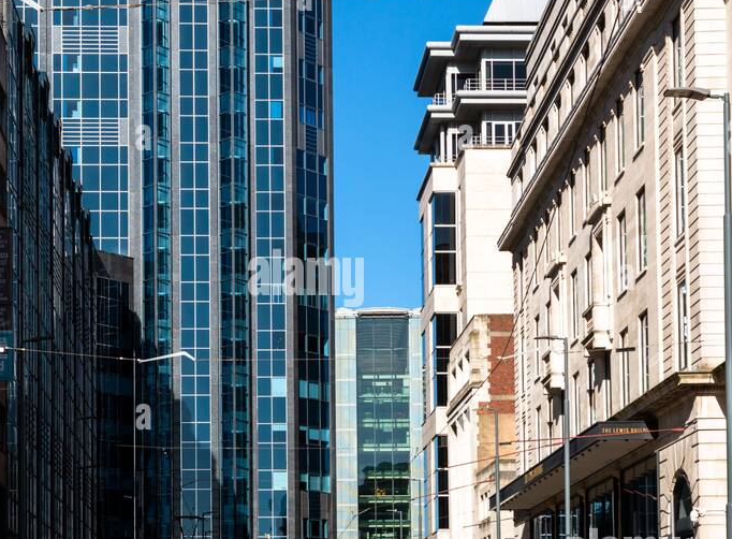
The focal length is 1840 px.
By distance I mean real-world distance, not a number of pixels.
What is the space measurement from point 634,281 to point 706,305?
33.2 feet

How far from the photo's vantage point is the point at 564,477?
2766 inches

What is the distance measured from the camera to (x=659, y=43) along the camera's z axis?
58117 millimetres

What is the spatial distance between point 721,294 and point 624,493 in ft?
47.8

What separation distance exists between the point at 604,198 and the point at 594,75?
14.5ft

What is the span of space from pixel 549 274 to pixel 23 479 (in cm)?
2671

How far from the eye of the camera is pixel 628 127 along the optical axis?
208 feet

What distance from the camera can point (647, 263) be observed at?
60243 millimetres

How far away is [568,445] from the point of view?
63913mm

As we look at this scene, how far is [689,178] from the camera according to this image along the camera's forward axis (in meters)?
53.9

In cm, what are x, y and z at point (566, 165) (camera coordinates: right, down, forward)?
(829, -428, 7680)

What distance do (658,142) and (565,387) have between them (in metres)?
14.1

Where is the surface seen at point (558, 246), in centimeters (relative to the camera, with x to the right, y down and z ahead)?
(817, -97, 7850)

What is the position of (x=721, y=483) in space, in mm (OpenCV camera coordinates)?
(10079, 6072, 52377)

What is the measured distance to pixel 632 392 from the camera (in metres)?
62.9

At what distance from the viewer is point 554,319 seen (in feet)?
262

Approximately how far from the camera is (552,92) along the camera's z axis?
7833cm
